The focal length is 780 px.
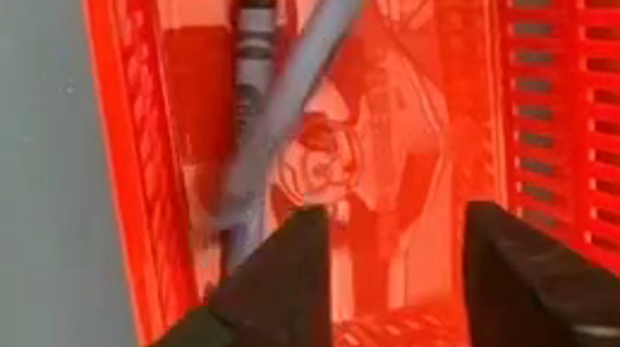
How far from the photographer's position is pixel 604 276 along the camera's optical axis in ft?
0.268

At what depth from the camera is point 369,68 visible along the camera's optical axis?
0.632ft

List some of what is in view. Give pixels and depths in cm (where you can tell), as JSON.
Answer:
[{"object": "blurred grey-blue crayon", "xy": [321, 53], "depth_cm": 17.4}, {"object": "red slotted tray", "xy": [156, 173]}]

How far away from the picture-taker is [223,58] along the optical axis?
18.2 cm

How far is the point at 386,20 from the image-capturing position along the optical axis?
191 mm

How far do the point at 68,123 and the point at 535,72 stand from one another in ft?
0.369

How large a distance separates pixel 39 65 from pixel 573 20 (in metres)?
0.121

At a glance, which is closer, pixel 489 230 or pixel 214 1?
pixel 489 230

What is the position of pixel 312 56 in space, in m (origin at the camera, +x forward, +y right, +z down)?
(0.174, 0.000, -0.027)

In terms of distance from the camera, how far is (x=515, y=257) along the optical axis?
0.284 ft

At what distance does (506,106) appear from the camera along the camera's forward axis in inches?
7.94

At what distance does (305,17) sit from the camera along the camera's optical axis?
185 mm

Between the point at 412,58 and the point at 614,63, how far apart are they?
0.161 feet

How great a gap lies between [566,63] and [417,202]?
52 millimetres

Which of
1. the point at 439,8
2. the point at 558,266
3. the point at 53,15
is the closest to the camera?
the point at 558,266

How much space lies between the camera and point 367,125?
0.196 meters

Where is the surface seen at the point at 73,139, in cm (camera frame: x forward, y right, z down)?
(17.9, -5.4, -0.8)

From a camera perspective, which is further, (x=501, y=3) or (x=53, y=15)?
(x=501, y=3)
